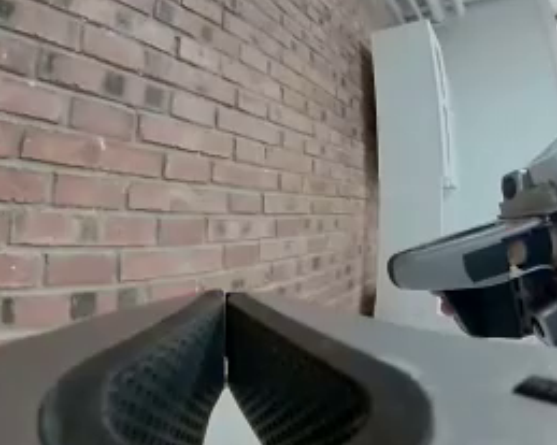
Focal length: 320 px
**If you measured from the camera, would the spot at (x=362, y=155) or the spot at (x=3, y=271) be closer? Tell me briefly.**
The spot at (x=3, y=271), I think.

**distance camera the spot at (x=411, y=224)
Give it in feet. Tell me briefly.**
Depth: 4 feet.

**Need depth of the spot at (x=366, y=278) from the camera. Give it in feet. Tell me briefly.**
Close to 5 feet.

